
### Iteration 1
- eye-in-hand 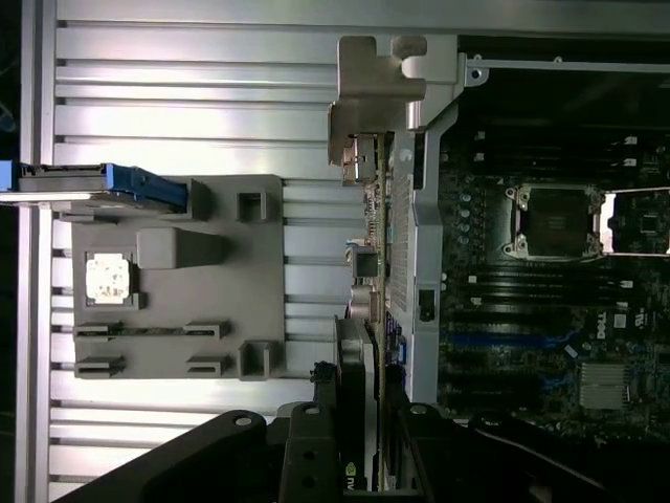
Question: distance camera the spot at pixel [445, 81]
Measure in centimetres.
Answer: 25.4 cm

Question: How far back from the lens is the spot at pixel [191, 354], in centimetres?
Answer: 42.3 cm

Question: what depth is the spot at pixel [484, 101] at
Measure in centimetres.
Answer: 33.1 cm

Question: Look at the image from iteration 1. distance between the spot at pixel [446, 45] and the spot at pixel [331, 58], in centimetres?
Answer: 19.6 cm


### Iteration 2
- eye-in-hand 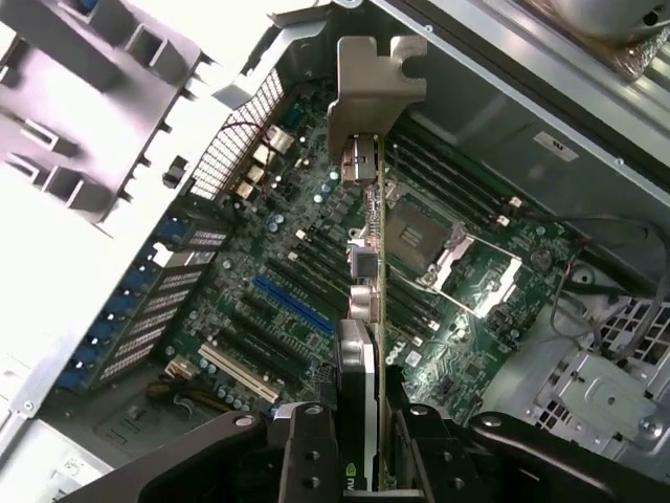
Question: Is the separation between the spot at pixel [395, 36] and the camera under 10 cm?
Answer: no

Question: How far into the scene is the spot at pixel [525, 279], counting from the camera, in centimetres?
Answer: 39.3 cm

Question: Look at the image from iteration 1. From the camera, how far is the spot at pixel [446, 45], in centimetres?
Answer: 25.2 cm


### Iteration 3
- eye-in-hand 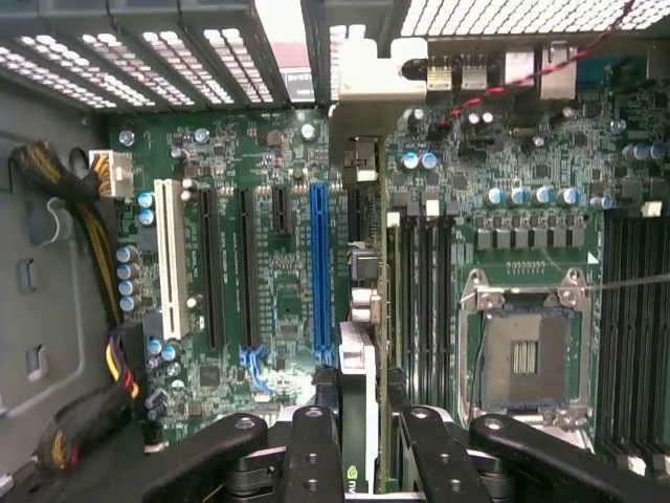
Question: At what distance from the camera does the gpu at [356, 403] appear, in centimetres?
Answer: 12.7 cm

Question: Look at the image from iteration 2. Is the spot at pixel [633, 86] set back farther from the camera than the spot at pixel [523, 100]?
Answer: yes

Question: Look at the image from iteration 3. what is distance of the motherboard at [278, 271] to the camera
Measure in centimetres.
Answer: 23.3 cm


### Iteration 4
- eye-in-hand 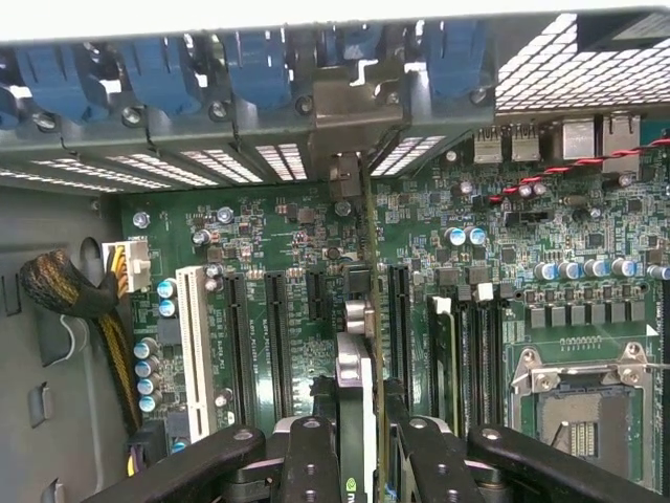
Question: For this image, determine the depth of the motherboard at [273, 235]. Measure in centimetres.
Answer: 20.7 cm

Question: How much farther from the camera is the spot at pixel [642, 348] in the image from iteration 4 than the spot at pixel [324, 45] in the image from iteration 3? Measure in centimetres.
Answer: 6.9 cm

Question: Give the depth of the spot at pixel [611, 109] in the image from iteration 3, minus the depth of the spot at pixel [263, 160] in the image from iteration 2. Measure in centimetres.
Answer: -14.0 cm

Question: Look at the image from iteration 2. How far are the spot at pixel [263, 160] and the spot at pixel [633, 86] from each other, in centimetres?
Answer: 37.8 cm

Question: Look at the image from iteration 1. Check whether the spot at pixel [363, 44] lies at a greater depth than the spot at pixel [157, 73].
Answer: no

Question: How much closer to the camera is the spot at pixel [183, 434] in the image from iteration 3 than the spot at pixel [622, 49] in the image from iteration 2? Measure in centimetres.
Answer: 16.3 cm

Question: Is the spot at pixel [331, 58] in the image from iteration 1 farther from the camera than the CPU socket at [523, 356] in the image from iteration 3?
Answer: yes

